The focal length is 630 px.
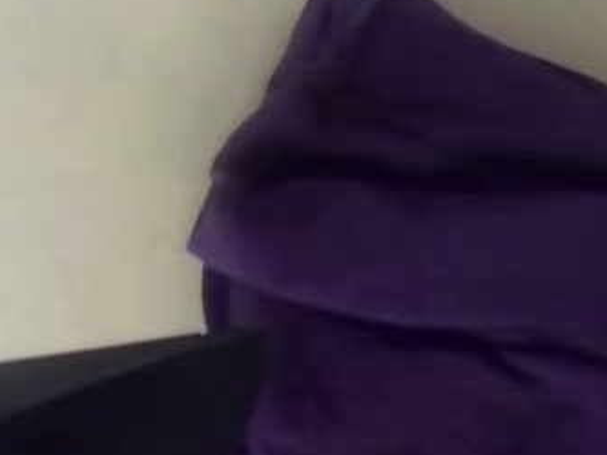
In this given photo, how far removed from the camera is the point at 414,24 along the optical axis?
0.233 meters

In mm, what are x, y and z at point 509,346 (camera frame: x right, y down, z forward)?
(74, 45, 220)

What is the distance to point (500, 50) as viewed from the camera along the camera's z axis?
0.247 m

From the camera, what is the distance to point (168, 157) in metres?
0.203

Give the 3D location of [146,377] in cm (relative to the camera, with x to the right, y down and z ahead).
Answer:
(-2.0, 1.9, 7.6)

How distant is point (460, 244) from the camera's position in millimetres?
212

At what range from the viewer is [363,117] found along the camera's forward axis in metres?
0.218

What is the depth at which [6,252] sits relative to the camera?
0.571 ft

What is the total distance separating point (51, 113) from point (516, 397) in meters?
0.190

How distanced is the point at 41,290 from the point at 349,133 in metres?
0.113

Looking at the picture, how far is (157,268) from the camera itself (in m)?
0.192

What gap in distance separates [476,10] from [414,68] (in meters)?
0.081

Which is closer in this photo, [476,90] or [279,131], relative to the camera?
[279,131]

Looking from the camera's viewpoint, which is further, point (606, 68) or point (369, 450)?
point (606, 68)

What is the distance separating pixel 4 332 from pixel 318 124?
12.1cm

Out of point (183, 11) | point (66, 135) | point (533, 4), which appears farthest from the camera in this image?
point (533, 4)

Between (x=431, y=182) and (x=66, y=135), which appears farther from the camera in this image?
(x=431, y=182)

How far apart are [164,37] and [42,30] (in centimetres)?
4.5

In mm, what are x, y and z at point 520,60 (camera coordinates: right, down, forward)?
(91, -72, 250)

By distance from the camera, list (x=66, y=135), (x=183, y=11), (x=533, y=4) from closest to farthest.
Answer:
(x=66, y=135), (x=183, y=11), (x=533, y=4)

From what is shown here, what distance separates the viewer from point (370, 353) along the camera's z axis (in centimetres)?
20.3

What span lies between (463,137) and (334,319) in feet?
0.282

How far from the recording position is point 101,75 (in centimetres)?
20.0
